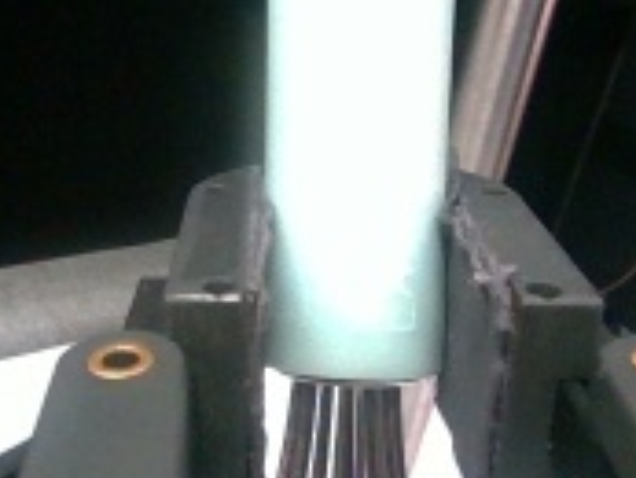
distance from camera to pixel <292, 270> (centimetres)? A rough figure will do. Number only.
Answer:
10
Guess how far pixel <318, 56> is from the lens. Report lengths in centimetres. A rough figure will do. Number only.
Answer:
10
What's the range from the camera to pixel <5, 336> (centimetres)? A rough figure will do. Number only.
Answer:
139
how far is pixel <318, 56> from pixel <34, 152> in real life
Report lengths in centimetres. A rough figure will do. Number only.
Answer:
132
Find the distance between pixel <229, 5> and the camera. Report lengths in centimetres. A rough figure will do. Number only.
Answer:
139
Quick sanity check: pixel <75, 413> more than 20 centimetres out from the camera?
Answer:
No
